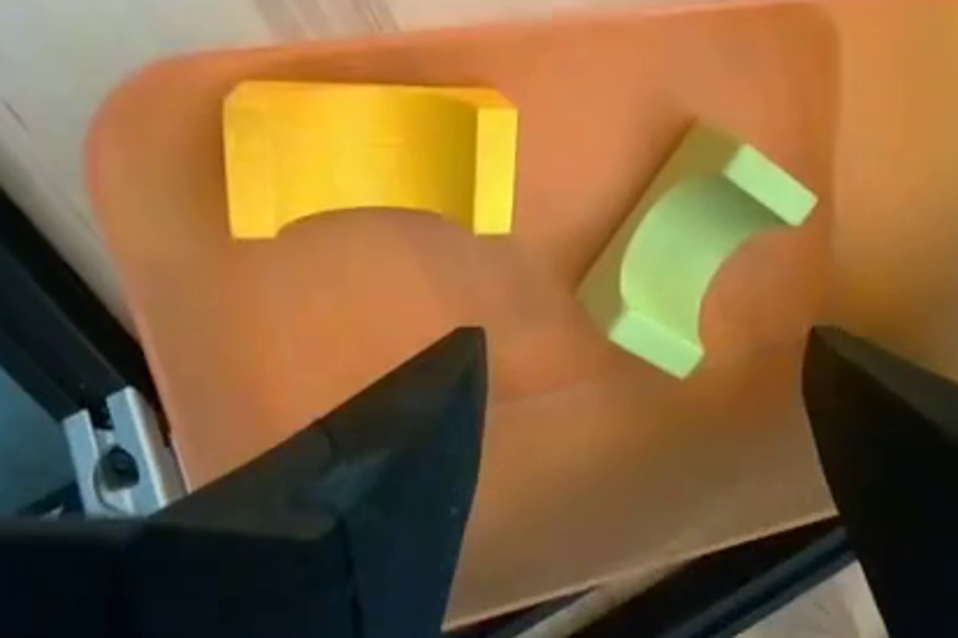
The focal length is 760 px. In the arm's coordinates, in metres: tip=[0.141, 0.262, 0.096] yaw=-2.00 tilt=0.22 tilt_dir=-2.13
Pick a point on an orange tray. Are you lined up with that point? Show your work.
Orange tray: pixel (265, 351)
Spot straight below the gripper: (539, 157)
Error right in the picture ≈ -0.075 m
Error up in the picture ≈ -0.044 m
Picture right, in the arm's axes = (cos(yaw), sin(yaw)) = (cos(-2.00), sin(-2.00)) = (-0.416, -0.909)
Picture up, in the arm's axes = (-sin(yaw), cos(yaw)) = (0.909, -0.416)
Move = error right × picture right + error up × picture up = -0.075 × (-0.416, -0.909) + (-0.044) × (0.909, -0.416) = (-0.009, 0.086) m
New position = tip + move = (0.141, 0.262) + (-0.009, 0.086) = (0.132, 0.348) m
Distance to move = √((-0.009)² + 0.086²) = 0.086 m
Lined up (within 0.02 m)? 0.086 ≥ 0.02, so no
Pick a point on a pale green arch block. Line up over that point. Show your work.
Pale green arch block: pixel (687, 251)
Spot straight below the gripper: (539, 157)
Error right in the picture ≈ 0.038 m
Error up in the picture ≈ -0.025 m
Picture right, in the arm's axes = (cos(yaw), sin(yaw)) = (cos(-2.00), sin(-2.00)) = (-0.416, -0.909)
Picture up, in the arm's axes = (-sin(yaw), cos(yaw)) = (0.909, -0.416)
Move = error right × picture right + error up × picture up = 0.038 × (-0.416, -0.909) + (-0.025) × (0.909, -0.416) = (-0.039, -0.024) m
New position = tip + move = (0.141, 0.262) + (-0.039, -0.024) = (0.102, 0.238) m
Distance to move = √((-0.039)² + (-0.024)²) = 0.046 m
Lined up to begin with (within 0.02 m)? 0.046 ≥ 0.02, so no
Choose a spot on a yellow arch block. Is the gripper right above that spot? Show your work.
Yellow arch block: pixel (369, 158)
Spot straight below the gripper: (539, 157)
Error right in the picture ≈ -0.043 m
Error up in the picture ≈ 0.009 m
Picture right, in the arm's axes = (cos(yaw), sin(yaw)) = (cos(-2.00), sin(-2.00)) = (-0.416, -0.909)
Picture up, in the arm's axes = (-sin(yaw), cos(yaw)) = (0.909, -0.416)
Move = error right × picture right + error up × picture up = -0.043 × (-0.416, -0.909) + 0.009 × (0.909, -0.416) = (0.026, 0.035) m
New position = tip + move = (0.141, 0.262) + (0.026, 0.035) = (0.167, 0.297) m
Distance to move = √(0.026² + 0.035²) = 0.044 m
Lined up (within 0.02 m)? 0.044 ≥ 0.02, so no
